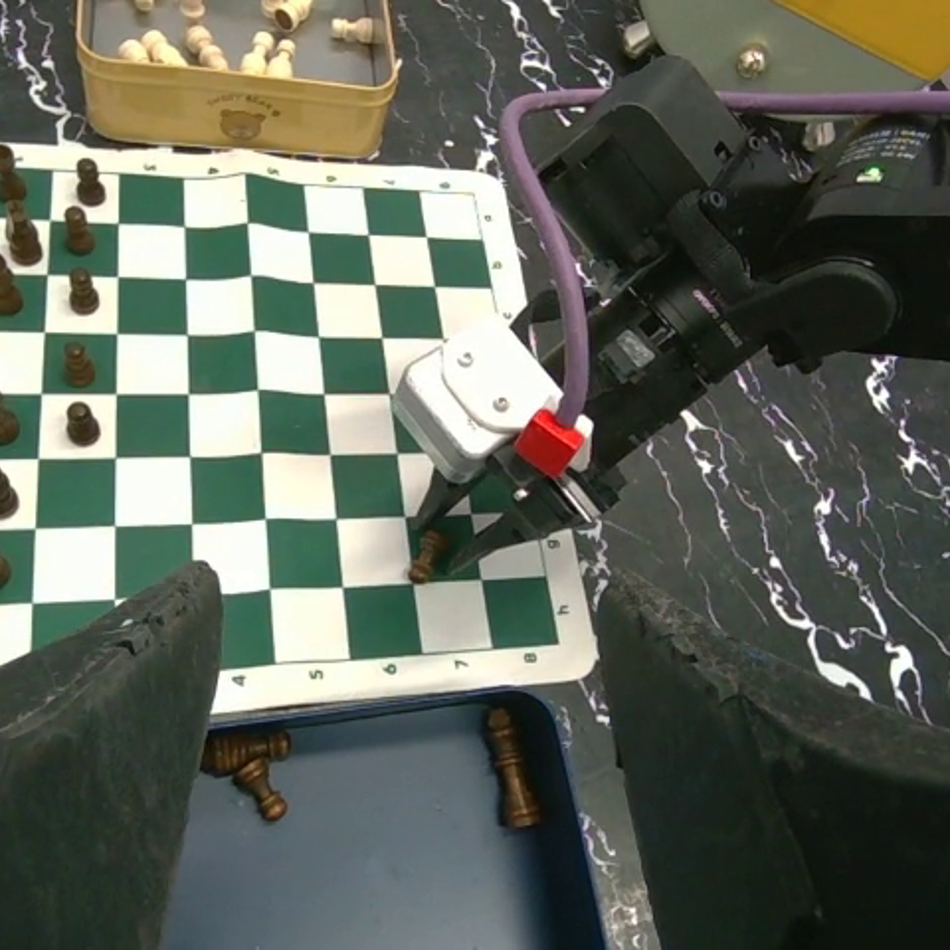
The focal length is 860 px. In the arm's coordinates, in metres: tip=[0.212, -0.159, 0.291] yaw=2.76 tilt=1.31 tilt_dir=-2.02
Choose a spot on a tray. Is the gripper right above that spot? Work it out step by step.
Tray: pixel (388, 832)
Going straight down, the gripper lands at: (275, 761)
Gap right in the image ≈ 0.055 m
Gap up in the image ≈ -0.029 m
Image right, in the arm's axes = (cos(yaw), sin(yaw)) = (cos(2.76), sin(2.76)) = (-0.928, 0.372)
Image up, in the arm's axes = (-sin(yaw), cos(yaw)) = (-0.372, -0.928)
Move = gap right × image right + gap up × image up = 0.055 × (-0.928, 0.372) + (-0.029) × (-0.372, -0.928) = (-0.040, 0.047) m
Goal = tip + move = (0.212, -0.159) + (-0.040, 0.047) = (0.172, -0.112) m
Distance to move = √((-0.040)² + 0.047²) = 0.062 m
Lined up (within 0.02 m)? 0.062 ≥ 0.02, so no
